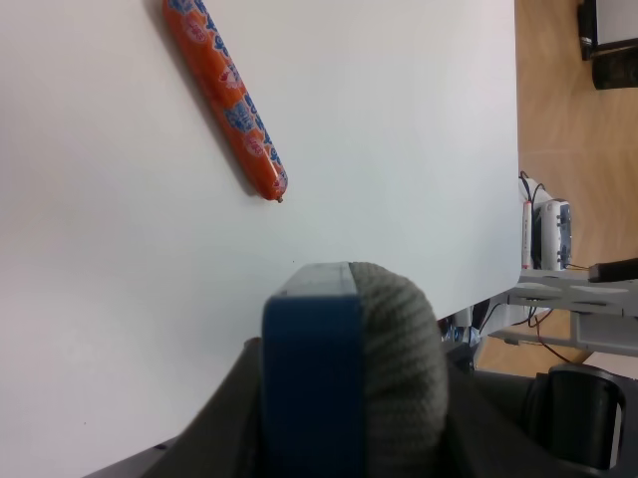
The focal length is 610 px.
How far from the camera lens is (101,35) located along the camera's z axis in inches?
15.55

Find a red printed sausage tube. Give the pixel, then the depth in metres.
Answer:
(228,101), 0.449 metres

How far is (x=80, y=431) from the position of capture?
0.388 m

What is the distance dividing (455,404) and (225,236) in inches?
15.78

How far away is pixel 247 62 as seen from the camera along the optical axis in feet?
1.617

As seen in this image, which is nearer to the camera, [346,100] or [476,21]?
[346,100]

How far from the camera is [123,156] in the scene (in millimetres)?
408

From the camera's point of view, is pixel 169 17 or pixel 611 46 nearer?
pixel 169 17

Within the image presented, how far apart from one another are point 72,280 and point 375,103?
1.206ft

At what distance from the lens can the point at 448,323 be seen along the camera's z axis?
3.620 ft

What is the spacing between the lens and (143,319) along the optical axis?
1.383ft

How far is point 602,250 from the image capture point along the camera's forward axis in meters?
4.060

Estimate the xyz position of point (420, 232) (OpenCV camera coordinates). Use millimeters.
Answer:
(114, -9, 706)

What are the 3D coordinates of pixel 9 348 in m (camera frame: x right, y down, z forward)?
(-0.180, 0.062, 0.353)

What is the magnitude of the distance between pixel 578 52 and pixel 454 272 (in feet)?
11.149

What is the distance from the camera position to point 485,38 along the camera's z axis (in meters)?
0.828

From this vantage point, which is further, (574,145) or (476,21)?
(574,145)

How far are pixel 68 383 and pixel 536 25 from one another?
128.41 inches
